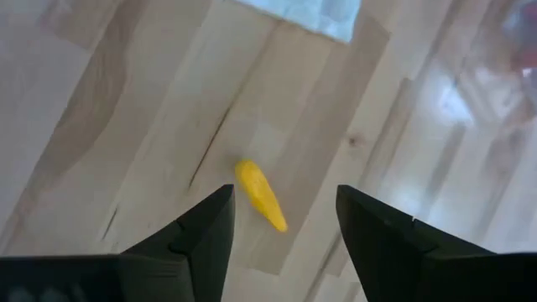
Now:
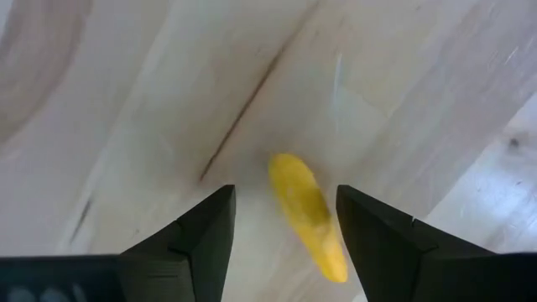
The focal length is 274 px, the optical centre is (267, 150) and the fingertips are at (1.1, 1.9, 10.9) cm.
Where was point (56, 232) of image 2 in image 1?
[93, 231]
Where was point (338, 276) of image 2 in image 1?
[283, 226]
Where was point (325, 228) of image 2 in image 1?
[271, 199]
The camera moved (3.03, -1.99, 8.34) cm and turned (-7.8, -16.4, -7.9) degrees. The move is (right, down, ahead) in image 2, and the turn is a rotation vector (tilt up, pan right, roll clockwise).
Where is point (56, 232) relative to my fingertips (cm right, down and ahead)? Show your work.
Same point in image 1: (93, 231)
Lens distortion: small
With the camera's turn undone = (93, 231) rotated by (7.8, 16.4, 7.9) degrees = (185, 168)
Disparity in x = 185 − 56 = 129 px
Pixels from centre = 185 − 267 = -82 px
Depth = (focal length × move right − pixels from centre × move ahead) / disparity = (274 × 3.03 − (-82) × 8.34) / 129 = (830.22 − (-683.88)) / 129 = 1514.1 / 129 = 11.7 cm
Right of the camera = (x − centre x) × depth / focal length = (56 − 267) × 11.7 / 274 = -9.0 cm
Down from the camera = (y − centre y) × depth / focal length = (232 − 150) × 11.7 / 274 = 3.5 cm
From the fingertips = (right, down, depth) − fingertips = (-9.0, 3.5, 11.7) − (1.1, 1.9, 10.9) = (-10.1, 1.6, 0.8) cm
Between the fingers? no
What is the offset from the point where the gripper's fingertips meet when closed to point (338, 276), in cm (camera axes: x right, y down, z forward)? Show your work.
Same point in image 1: (283, 226)
Lens distortion: small
With the camera's turn undone = (283, 226) rotated by (7.8, 16.4, 7.9) degrees = (355, 197)
Disparity in y = 197 − 276 = -79 px
Pixels from centre = 197 − 150 = 47 px
Depth = (focal length × move down − pixels from centre × move ahead) / disparity = (274 × (-1.99) − 47 × 8.34) / (-79) = (-545.26 − 391.98) / (-79) = -937.24 / (-79) = 11.9 cm
Right of the camera = (x − centre x) × depth / focal length = (338 − 267) × 11.9 / 274 = 3.1 cm
Down from the camera = (y − centre y) × depth / focal length = (276 − 150) × 11.9 / 274 = 5.5 cm
From the fingertips = (right, down, depth) − fingertips = (3.1, 5.5, 11.9) − (1.1, 1.9, 10.9) = (2.0, 3.6, 1.0) cm
Between the fingers? no
